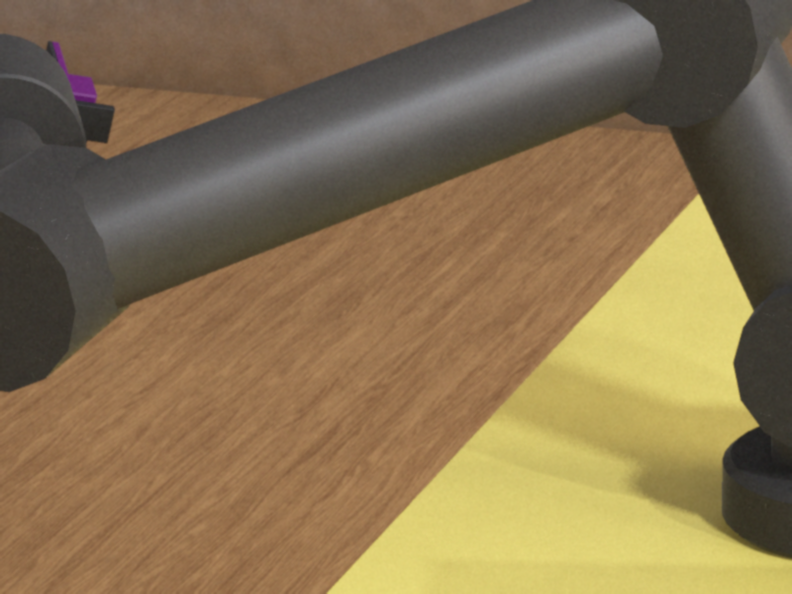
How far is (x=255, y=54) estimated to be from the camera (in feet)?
17.340

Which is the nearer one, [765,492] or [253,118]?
[253,118]

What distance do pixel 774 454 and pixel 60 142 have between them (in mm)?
386

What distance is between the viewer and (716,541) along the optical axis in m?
1.614

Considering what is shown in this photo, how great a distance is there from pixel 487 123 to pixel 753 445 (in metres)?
0.247

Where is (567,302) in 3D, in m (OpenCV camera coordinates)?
(0.232, 0.007, 4.384)

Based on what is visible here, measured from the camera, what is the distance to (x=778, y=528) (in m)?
1.588

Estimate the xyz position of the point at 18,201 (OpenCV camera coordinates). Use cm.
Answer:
(-16.6, -4.2, 142.6)

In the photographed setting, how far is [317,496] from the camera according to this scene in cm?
378.7

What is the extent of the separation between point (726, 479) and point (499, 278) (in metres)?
2.861

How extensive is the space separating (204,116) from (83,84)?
357.1 cm

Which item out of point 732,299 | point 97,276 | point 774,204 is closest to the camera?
point 97,276

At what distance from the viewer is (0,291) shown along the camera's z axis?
142.6cm

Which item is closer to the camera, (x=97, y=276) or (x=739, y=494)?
(x=97, y=276)

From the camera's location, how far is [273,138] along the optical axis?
58.14 inches

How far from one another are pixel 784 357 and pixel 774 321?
1.9cm

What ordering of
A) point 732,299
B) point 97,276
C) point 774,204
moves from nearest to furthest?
point 97,276, point 774,204, point 732,299

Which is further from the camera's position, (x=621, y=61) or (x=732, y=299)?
(x=732, y=299)

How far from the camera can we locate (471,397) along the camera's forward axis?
4068mm

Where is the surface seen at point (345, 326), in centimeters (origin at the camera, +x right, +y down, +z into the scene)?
(-6.8, 3.9, 431.3)

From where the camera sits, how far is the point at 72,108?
1.581 meters

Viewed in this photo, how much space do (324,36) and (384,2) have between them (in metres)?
0.122

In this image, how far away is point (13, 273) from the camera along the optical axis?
1.420 metres
